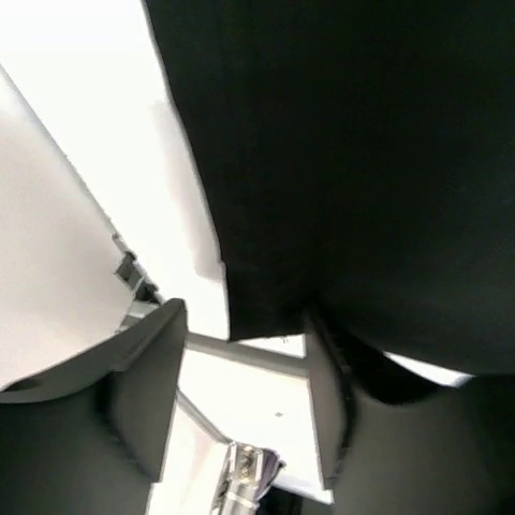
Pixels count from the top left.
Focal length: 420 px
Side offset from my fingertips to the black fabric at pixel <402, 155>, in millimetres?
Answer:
right 37 millimetres
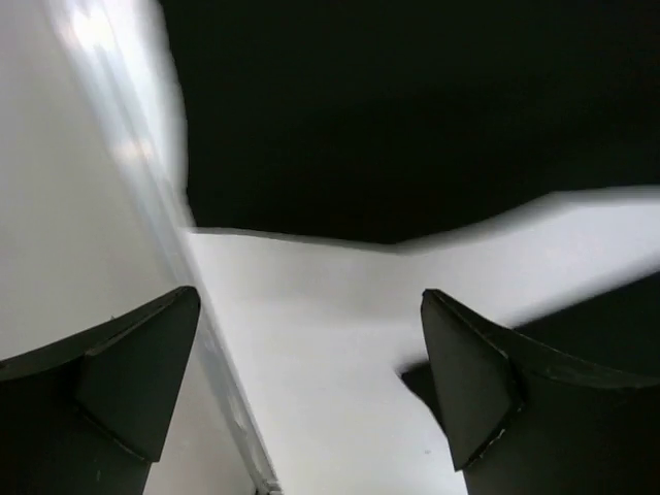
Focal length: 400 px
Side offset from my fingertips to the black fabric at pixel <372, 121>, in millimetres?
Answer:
right 34 millimetres
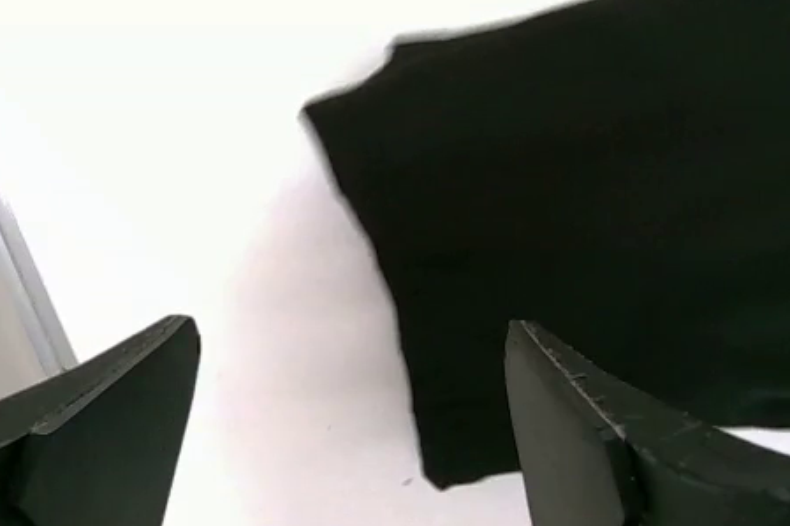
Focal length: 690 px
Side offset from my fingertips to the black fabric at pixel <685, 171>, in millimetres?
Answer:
right 122 millimetres
